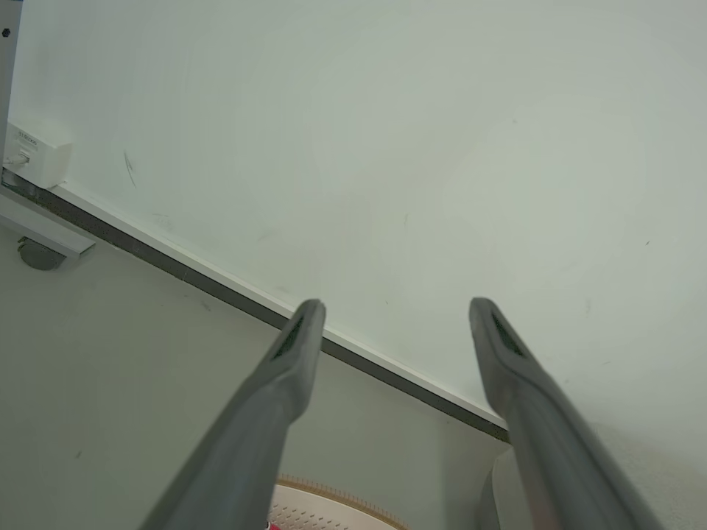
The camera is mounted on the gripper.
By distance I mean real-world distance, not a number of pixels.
### Let me check the distance from point (461, 123) to point (570, 130).
17.0cm

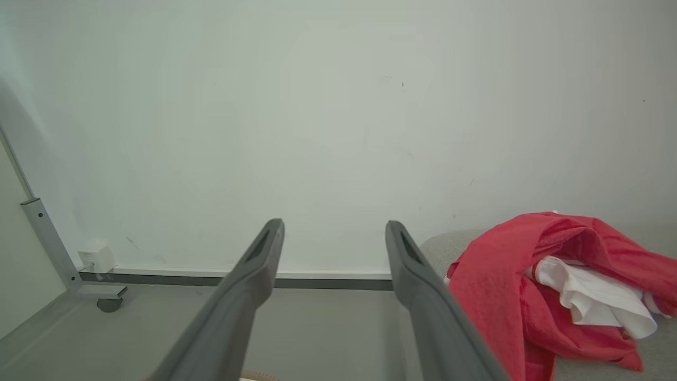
### Let me check the distance from point (261, 156) to point (125, 326).
60.3cm

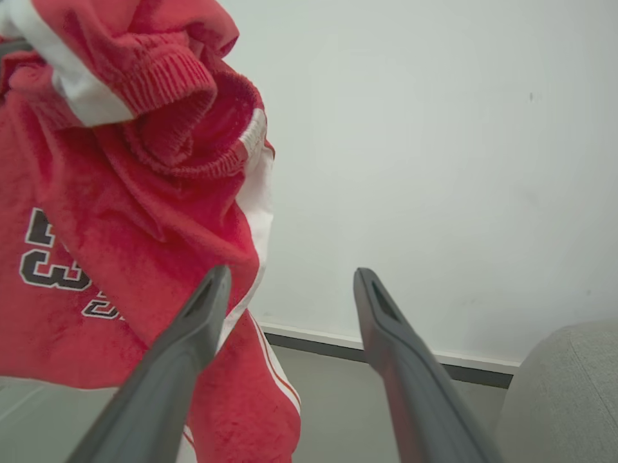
### Let me check the distance from point (89, 227) to point (317, 39).
53.7cm

